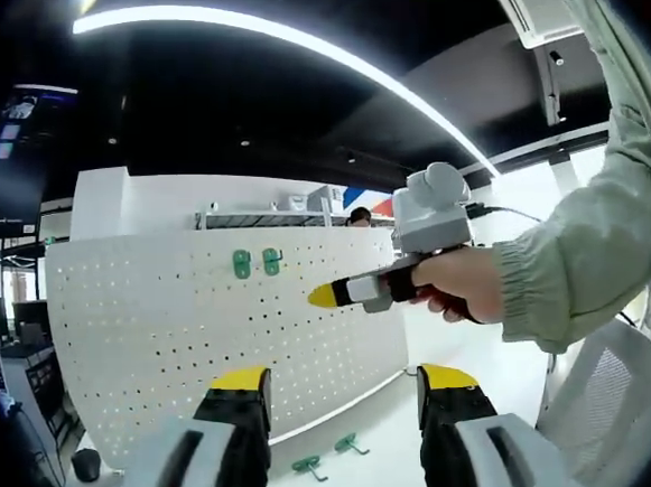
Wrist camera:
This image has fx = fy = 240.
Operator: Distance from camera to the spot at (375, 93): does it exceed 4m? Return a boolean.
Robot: false
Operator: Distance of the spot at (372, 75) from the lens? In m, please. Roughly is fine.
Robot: 1.6m
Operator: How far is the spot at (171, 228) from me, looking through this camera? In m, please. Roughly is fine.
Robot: 2.4m
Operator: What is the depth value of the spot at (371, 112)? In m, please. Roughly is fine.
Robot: 2.7m
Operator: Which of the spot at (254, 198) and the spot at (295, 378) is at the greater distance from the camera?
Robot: the spot at (254, 198)
